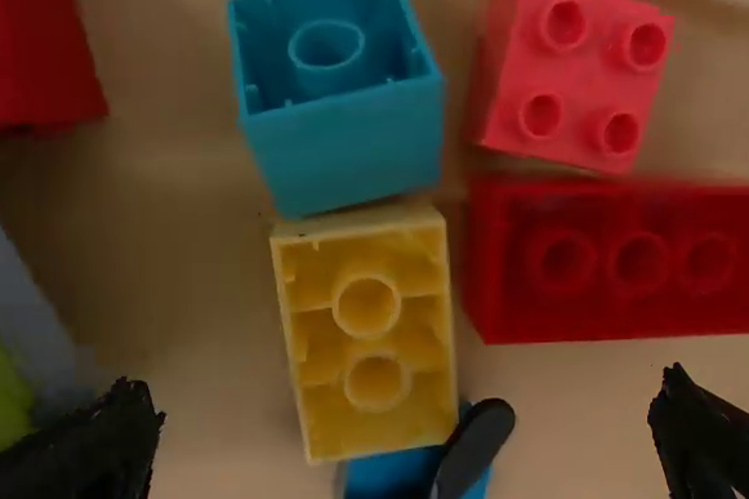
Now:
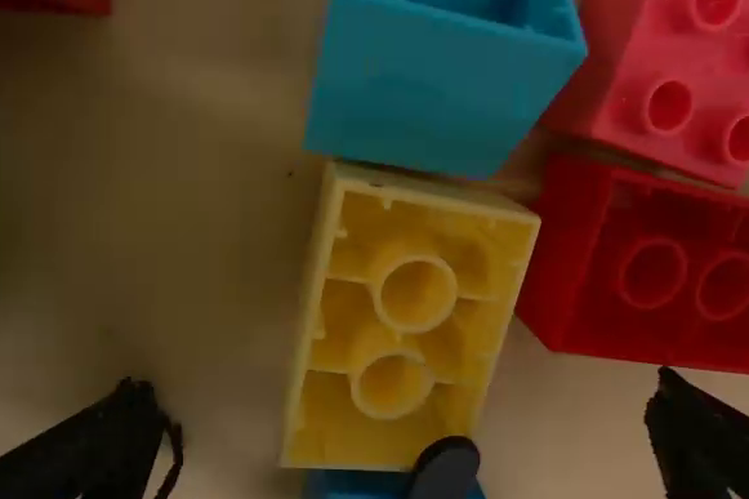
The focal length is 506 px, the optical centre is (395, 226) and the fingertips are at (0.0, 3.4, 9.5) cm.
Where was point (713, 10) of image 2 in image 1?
[569, 32]
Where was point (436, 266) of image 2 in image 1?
[375, 279]
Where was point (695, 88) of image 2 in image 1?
[563, 98]
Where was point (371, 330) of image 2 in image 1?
[344, 339]
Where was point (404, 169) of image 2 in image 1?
[349, 206]
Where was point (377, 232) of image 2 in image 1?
[327, 261]
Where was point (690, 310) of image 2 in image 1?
[608, 290]
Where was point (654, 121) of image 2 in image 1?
[533, 131]
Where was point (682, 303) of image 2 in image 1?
[599, 285]
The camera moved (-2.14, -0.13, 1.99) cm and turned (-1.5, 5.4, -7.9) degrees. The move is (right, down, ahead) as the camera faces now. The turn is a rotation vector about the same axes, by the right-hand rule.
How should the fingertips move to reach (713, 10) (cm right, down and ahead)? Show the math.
Same point in image 1: (569, 32)
Lens distortion: small
Corrected for the turn = (569, 32) rotated by (1.5, -5.4, 7.9) degrees = (544, 45)
Parallax in x = 544 - 713 = -169 px
Pixels from centre = 544 - 395 = 149 px
Depth = (focal length · move right - pixels from centre · move ahead) / parallax = (506 · (-2.14) - 149 · 1.99) / (-169) = (-1082.84 - 296.51) / (-169) = -1379.35 / (-169) = 8.2 cm
Right of the camera = (x - centre x) · depth / focal length = (713 - 395) · 8.2 / 506 = 5.2 cm
Down from the camera = (y - centre y) · depth / focal length = (10 - 226) · 8.2 / 506 = -3.5 cm
Offset = (right, down, depth) - fingertips = (5.2, -3.5, 8.2) - (0.0, 3.4, 9.5) = (5.2, -6.9, -1.3) cm
Between the fingers? no
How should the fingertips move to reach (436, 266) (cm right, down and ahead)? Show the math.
Same point in image 1: (375, 279)
Lens distortion: small
Corrected for the turn = (375, 279) rotated by (1.5, -5.4, 7.9) degrees = (321, 260)
Parallax in x = 321 - 436 = -115 px
Pixels from centre = 321 - 395 = -74 px
Depth = (focal length · move right - pixels from centre · move ahead) / parallax = (506 · (-2.14) - (-74) · 1.99) / (-115) = (-1082.84 - (-147.26)) / (-115) = -935.58 / (-115) = 8.1 cm
Right of the camera = (x - centre x) · depth / focal length = (436 - 395) · 8.1 / 506 = 0.7 cm
Down from the camera = (y - centre y) · depth / focal length = (266 - 226) · 8.1 / 506 = 0.6 cm
Offset = (right, down, depth) - fingertips = (0.7, 0.6, 8.1) - (0.0, 3.4, 9.5) = (0.7, -2.8, -1.4) cm
Between the fingers? no
